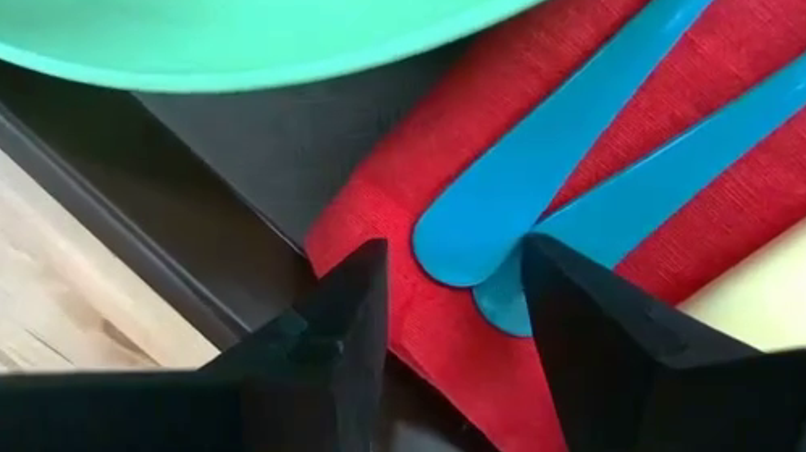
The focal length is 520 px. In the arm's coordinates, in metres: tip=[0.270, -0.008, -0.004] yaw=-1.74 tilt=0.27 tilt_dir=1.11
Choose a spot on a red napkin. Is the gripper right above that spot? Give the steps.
Red napkin: pixel (785, 183)
Going straight down, the gripper lands at: (456, 256)
Offset right in the picture ≈ 0.058 m
Offset up in the picture ≈ 0.020 m
Picture right, in the arm's axes = (cos(yaw), sin(yaw)) = (cos(-1.74), sin(-1.74)) = (-0.168, -0.986)
Picture up, in the arm's axes = (-sin(yaw), cos(yaw)) = (0.986, -0.168)
Move = offset right · picture right + offset up · picture up = 0.058 · (-0.168, -0.986) + 0.020 · (0.986, -0.168) = (0.010, -0.061) m
New position = tip + move = (0.270, -0.008) + (0.010, -0.061) = (0.280, -0.069) m
Distance to move = √(0.010² + (-0.061)²) = 0.062 m
Lined up (within 0.02 m)? 0.062 ≥ 0.02, so no
